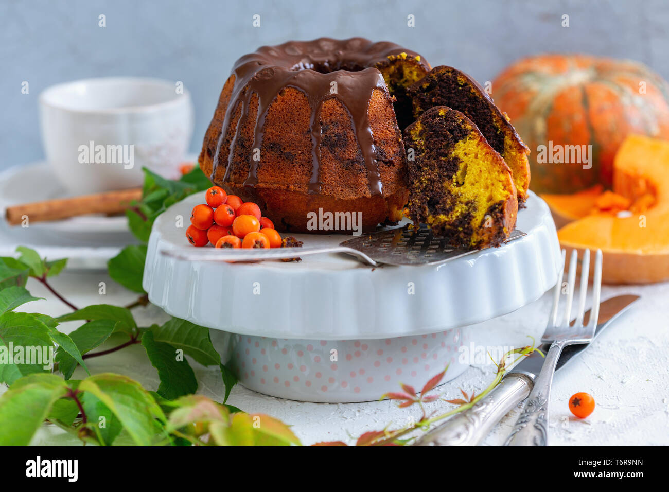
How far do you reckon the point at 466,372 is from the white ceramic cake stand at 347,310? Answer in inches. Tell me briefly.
Close to 5.0 in.

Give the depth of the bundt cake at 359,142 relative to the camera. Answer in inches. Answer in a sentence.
That's 23.3 in.

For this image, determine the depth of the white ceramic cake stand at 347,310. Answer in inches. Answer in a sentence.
That's 21.8 in.

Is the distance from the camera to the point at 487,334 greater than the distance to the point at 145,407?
Yes

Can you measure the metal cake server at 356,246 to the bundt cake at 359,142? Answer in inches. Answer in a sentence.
I'd say 2.5 in.

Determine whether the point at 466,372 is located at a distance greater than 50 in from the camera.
No

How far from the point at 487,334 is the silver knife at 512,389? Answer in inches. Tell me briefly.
Just about 4.7 in.

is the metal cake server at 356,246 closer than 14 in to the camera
No

